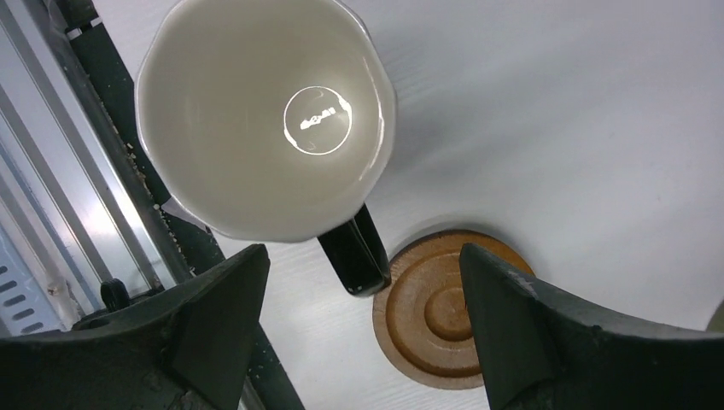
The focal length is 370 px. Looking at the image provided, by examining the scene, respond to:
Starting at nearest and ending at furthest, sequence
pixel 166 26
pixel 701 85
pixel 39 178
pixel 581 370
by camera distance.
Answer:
pixel 581 370
pixel 166 26
pixel 701 85
pixel 39 178

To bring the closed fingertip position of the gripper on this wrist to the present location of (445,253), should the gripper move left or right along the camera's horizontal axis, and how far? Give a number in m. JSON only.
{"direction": "right", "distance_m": 0.051}

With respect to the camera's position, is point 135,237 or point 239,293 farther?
point 135,237

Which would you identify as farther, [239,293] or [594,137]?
[594,137]

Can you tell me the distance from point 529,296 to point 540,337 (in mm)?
11

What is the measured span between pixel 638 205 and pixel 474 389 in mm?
164

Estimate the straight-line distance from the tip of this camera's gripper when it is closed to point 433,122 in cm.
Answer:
11.2

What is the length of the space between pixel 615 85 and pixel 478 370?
0.20m

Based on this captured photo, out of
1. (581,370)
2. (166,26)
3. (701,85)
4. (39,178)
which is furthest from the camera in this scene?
(39,178)

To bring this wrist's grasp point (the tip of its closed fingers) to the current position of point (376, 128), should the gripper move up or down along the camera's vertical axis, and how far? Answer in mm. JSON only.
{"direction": "up", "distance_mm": 44}

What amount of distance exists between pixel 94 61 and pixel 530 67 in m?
0.27

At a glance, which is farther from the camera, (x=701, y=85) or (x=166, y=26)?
(x=701, y=85)

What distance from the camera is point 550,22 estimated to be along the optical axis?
212 millimetres

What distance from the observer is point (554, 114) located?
0.22 meters

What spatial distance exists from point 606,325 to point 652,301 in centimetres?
23.0

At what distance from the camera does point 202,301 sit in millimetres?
92

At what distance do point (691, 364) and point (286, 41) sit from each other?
12.3 cm

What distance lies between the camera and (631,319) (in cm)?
7.4

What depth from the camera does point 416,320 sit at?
0.24 meters

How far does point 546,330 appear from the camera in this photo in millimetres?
79

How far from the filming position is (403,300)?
24.0cm

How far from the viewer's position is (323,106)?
222 mm

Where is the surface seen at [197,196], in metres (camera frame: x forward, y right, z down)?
(0.123, -0.057, -0.003)

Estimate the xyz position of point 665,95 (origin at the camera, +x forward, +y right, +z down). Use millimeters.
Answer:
(218, 178, -66)

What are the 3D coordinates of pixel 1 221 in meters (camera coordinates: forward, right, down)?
(0.243, -0.243, 0.010)

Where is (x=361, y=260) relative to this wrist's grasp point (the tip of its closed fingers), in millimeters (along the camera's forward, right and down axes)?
(-7, 0, 3)

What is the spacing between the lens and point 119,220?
24.2 centimetres
